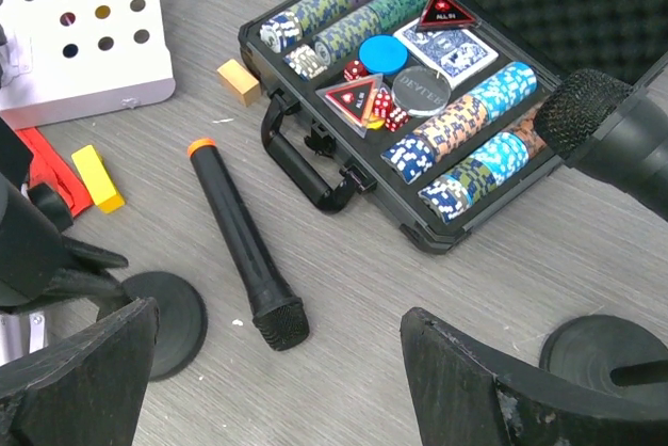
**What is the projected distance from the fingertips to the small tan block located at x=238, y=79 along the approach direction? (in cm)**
41.2cm.

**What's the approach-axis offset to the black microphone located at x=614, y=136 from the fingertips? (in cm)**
10.8cm.

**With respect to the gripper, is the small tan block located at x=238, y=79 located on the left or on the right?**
Left.

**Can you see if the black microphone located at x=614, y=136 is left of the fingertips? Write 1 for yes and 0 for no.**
0

